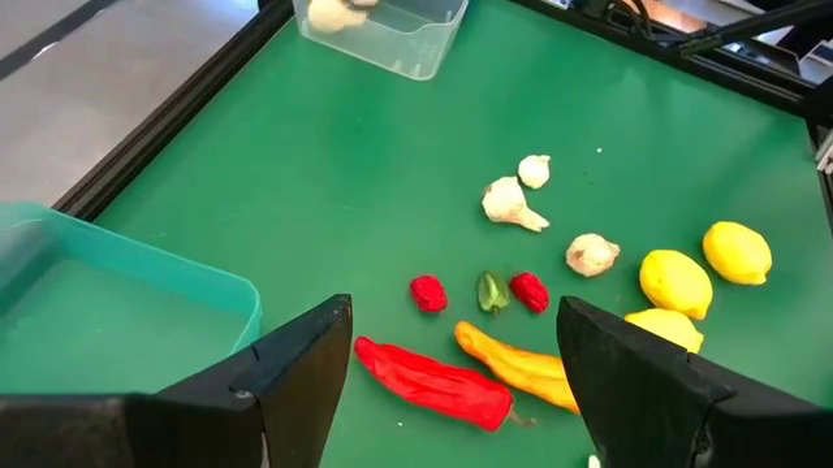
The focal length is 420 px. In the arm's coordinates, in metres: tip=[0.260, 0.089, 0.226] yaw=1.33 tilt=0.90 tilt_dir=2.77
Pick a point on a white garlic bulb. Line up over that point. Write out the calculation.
White garlic bulb: at (534, 168)
Where the gripper would land: (382, 427)
Offset right in the picture ≈ 0.147 m
Offset up in the picture ≈ 0.252 m
Picture right, in the arm's axes = (cos(yaw), sin(yaw)) = (cos(1.33), sin(1.33)) = (0.238, 0.971)
Picture up, in the arm's axes = (-sin(yaw), cos(yaw)) = (-0.971, 0.238)
Move = offset right × picture right + offset up × picture up = 0.147 × (0.238, 0.971) + 0.252 × (-0.971, 0.238) = (-0.210, 0.203) m
Goal = tip + move = (0.260, 0.089) + (-0.210, 0.203) = (0.050, 0.292) m
Length of the move = √((-0.210)² + 0.203²) = 0.292 m
Lined up before moving (within 0.02 m)? 0.292 ≥ 0.02, so no
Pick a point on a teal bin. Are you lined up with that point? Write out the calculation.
Teal bin: at (125, 316)
Where the gripper would land: (382, 427)
Offset right in the picture ≈ -0.196 m
Offset up in the picture ≈ 0.069 m
Picture right, in the arm's axes = (cos(yaw), sin(yaw)) = (cos(1.33), sin(1.33)) = (0.238, 0.971)
Picture up, in the arm's axes = (-sin(yaw), cos(yaw)) = (-0.971, 0.238)
Move = offset right × picture right + offset up × picture up = -0.196 × (0.238, 0.971) + 0.069 × (-0.971, 0.238) = (-0.114, -0.174) m
Goal = tip + move = (0.260, 0.089) + (-0.114, -0.174) = (0.146, -0.085) m
Length of the move = √((-0.114)² + (-0.174)²) = 0.208 m
Lined up (within 0.02 m)? 0.208 ≥ 0.02, so no
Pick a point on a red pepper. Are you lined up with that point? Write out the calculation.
Red pepper: at (447, 389)
Where the gripper would land: (382, 427)
Offset right in the picture ≈ 0.043 m
Offset up in the picture ≈ 0.023 m
Picture right, in the arm's axes = (cos(yaw), sin(yaw)) = (cos(1.33), sin(1.33)) = (0.238, 0.971)
Picture up, in the arm's axes = (-sin(yaw), cos(yaw)) = (-0.971, 0.238)
Move = offset right × picture right + offset up × picture up = 0.043 × (0.238, 0.971) + 0.023 × (-0.971, 0.238) = (-0.012, 0.047) m
Goal = tip + move = (0.260, 0.089) + (-0.012, 0.047) = (0.248, 0.136) m
Length of the move = √((-0.012)² + 0.047²) = 0.049 m
Lined up (within 0.02 m)? 0.049 ≥ 0.02, so no
